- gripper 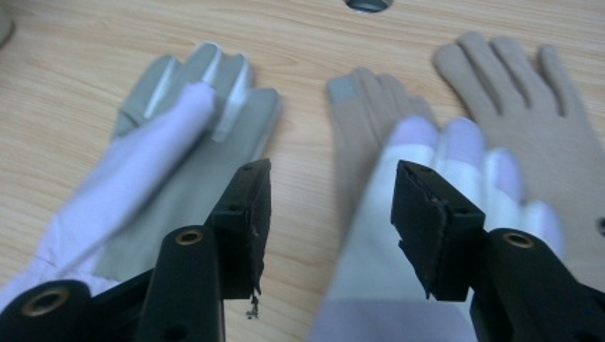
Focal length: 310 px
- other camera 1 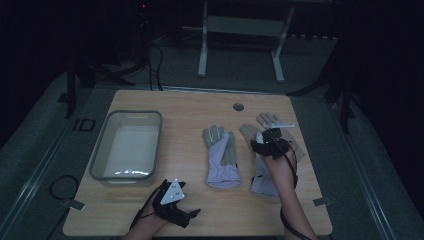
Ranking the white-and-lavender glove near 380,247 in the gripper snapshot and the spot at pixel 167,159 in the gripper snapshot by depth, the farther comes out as the spot at pixel 167,159 in the gripper snapshot.
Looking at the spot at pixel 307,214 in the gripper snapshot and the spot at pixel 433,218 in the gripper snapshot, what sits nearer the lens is the spot at pixel 433,218 in the gripper snapshot.
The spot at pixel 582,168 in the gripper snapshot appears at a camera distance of 20.0 centimetres.
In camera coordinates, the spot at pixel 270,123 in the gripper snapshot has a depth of 22.2 centimetres.
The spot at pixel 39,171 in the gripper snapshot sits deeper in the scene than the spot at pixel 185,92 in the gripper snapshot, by 4.3 centimetres.
